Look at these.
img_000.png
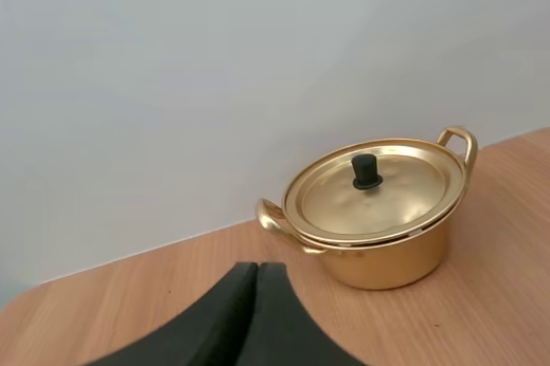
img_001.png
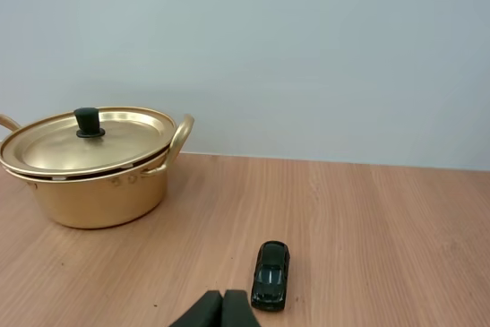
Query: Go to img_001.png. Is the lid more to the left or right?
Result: left
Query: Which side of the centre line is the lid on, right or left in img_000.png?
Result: right
